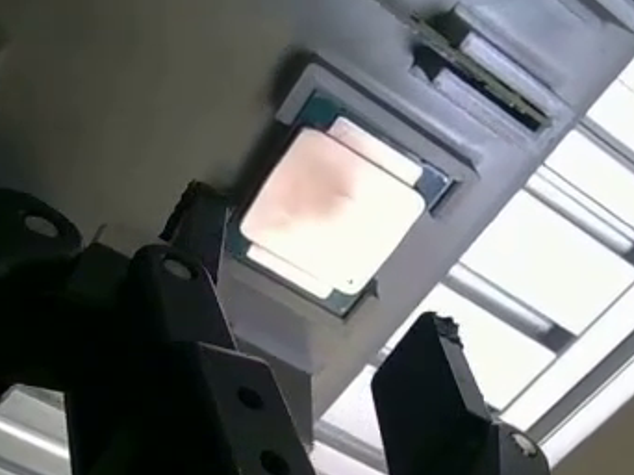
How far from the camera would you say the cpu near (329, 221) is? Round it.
21 centimeters
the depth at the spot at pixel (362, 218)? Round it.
21 centimeters
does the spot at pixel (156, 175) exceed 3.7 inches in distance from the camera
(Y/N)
Y
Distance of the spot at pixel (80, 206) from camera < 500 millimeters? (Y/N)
Y
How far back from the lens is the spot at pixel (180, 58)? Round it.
20 centimeters
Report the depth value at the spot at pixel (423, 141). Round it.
20 centimeters
